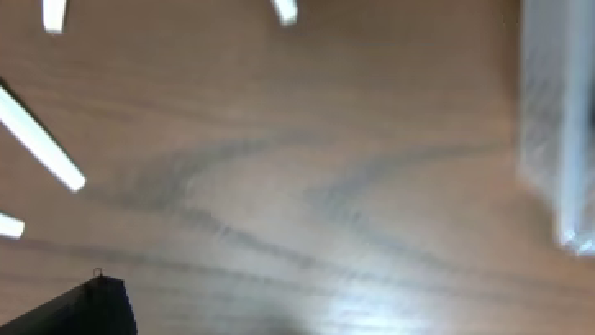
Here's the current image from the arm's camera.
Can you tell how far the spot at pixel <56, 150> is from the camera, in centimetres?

29.3 cm.

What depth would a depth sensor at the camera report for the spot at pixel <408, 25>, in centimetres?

26.8 cm.

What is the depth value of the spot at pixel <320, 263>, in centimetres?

29.8 cm.

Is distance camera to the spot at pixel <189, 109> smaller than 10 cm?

No.

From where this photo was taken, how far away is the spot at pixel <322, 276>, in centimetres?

29.9 cm.

